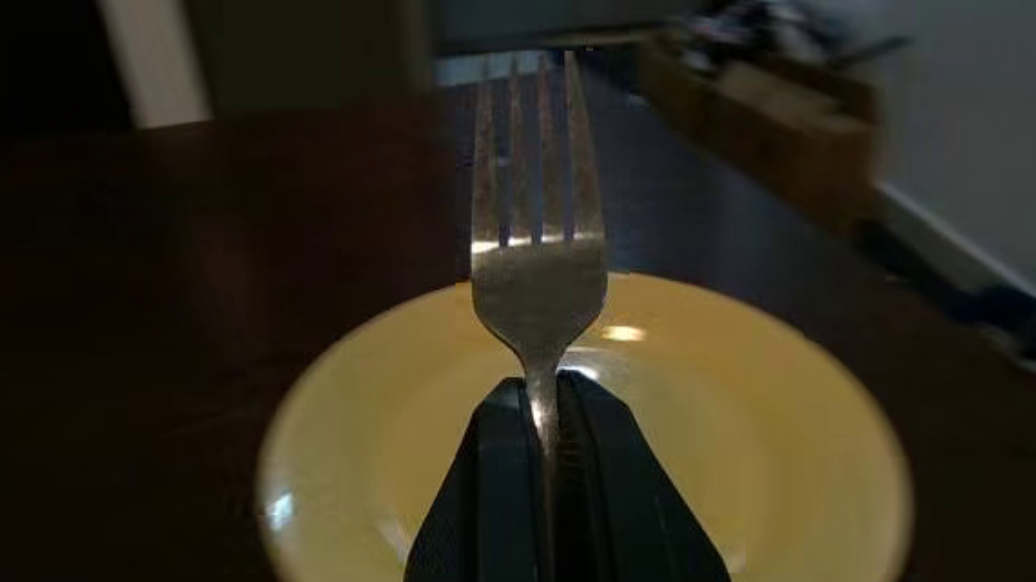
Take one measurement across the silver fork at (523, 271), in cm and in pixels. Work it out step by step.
True size ≈ 2.3 cm
Endpoints: (472, 271), (605, 271)
Size in pixels = 605 − 472 = 133 px
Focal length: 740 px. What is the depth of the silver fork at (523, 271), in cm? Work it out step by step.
Depth = focal length × true size ÷ size in pixels = 740 × 2.3 ÷ 133 = 12.8 cm
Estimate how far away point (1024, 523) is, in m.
0.212
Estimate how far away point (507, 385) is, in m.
0.103
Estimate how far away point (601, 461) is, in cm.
8.5
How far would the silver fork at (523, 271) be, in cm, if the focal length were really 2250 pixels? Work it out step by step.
Depth = focal length × true size ÷ size in pixels = 2250 × 2.3 ÷ 133 = 38.9 cm
